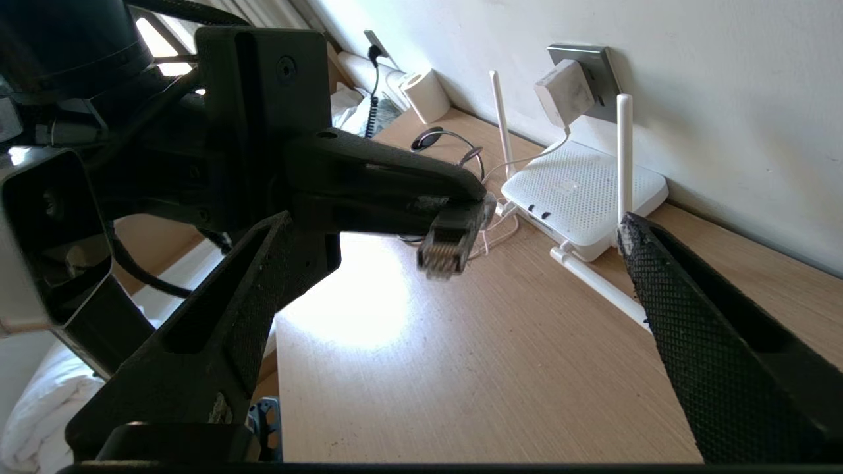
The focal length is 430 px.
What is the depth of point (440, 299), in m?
0.564
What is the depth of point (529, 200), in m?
0.530
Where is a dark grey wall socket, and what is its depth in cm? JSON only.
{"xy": [597, 66], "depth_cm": 42.4}
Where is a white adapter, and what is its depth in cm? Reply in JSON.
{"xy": [565, 93], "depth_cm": 45.0}
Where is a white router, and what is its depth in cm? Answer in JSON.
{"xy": [583, 191], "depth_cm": 49.0}
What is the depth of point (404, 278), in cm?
64.3
